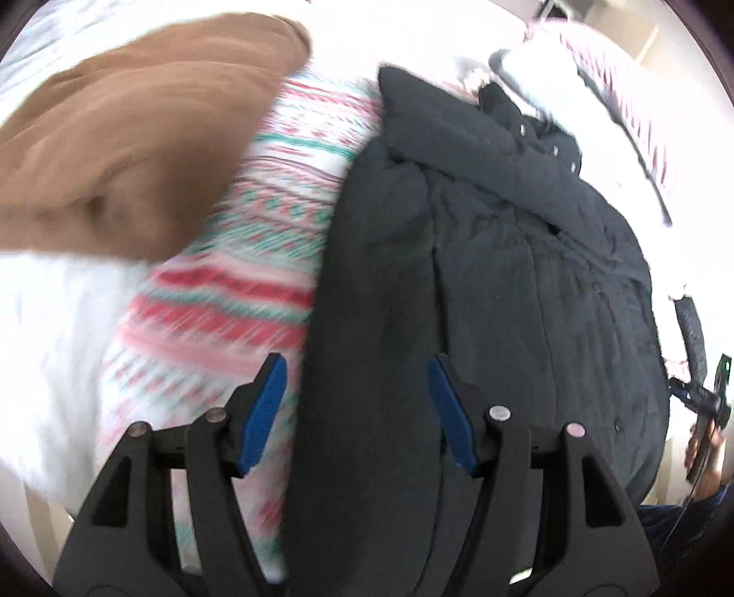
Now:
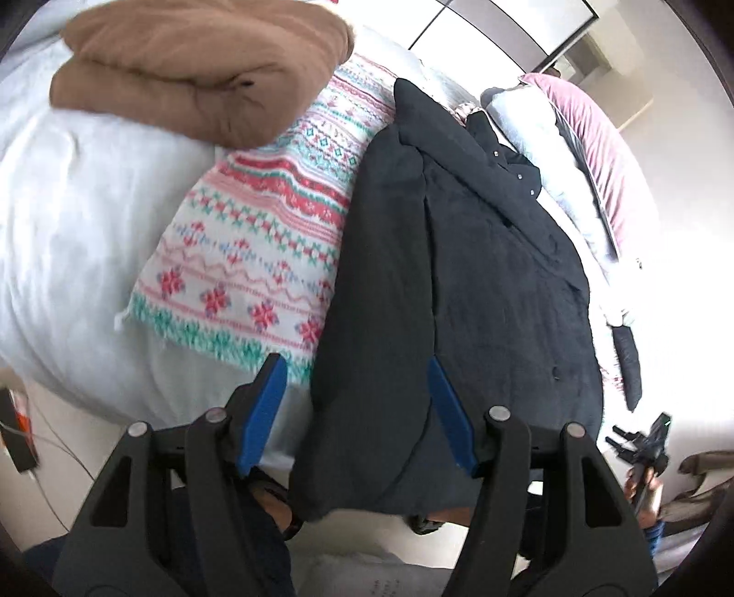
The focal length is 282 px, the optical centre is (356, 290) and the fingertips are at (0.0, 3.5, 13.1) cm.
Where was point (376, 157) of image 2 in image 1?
[357, 198]
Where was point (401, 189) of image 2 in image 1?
[394, 241]
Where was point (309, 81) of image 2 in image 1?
[233, 128]
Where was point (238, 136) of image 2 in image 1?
[147, 249]
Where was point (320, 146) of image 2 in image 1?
[268, 213]
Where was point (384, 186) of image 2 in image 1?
[369, 242]
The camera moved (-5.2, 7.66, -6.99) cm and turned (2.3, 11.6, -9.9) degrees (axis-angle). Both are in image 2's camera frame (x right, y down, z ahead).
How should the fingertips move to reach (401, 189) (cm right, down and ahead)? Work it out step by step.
Same point in image 1: (394, 241)
Lens distortion: too large to triangulate
Estimated depth ≈ 25.0 cm
Right of the camera ≈ 4.2 cm
Down from the camera ≈ -9.5 cm
From the fingertips = (right, down, depth) - fingertips = (4.2, -9.5, 25.0) - (0.0, 3.5, 13.1) = (4.2, -13.0, 11.9) cm
Is that point where the fingertips would close? no
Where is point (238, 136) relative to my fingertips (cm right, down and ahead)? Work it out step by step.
Same point in image 1: (147, 249)
Lens distortion: too large to triangulate
Estimated depth ≈ 18.8 cm
Right of the camera ≈ -9.5 cm
Down from the camera ≈ -12.4 cm
From the fingertips = (right, down, depth) - fingertips = (-9.5, -12.4, 18.8) - (0.0, 3.5, 13.1) = (-9.5, -15.9, 5.7) cm
Is that point where the fingertips would close? no
